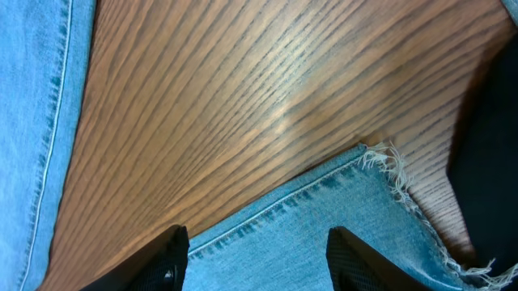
- The denim near 45,27 — depth? Give it in inches.
= 8.6
- Which way should you move, and how far in each direction, so you point directly at the denim near 45,27? Give it in inches.
= left: 7.0; up: 2.8
